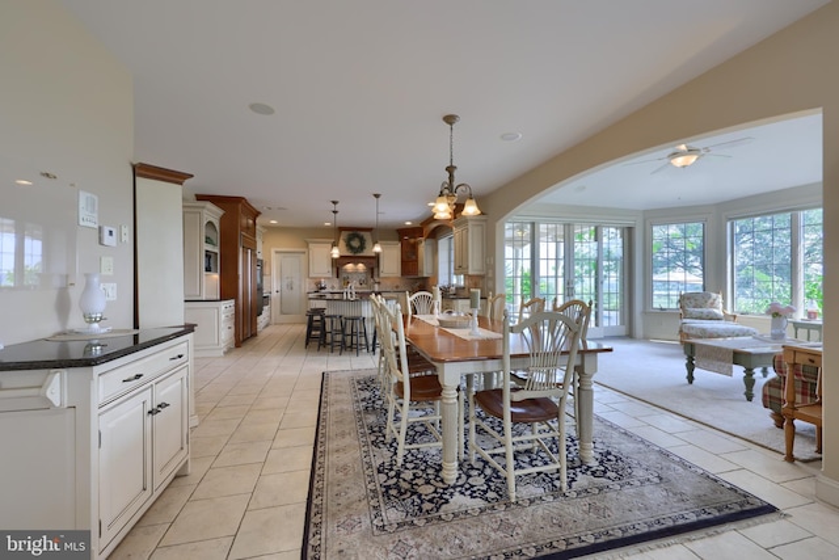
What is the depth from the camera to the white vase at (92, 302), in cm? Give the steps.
Opposite edges: (92, 273), (92, 331)
True size parallel to the image plane ≈ 30.6 cm
Apparent size = 331 - 273 = 58 px
Focal length ≈ 340 px
Depth = focal length · true size / apparent size = 340 · 30.6 / 58 = 179.4 cm
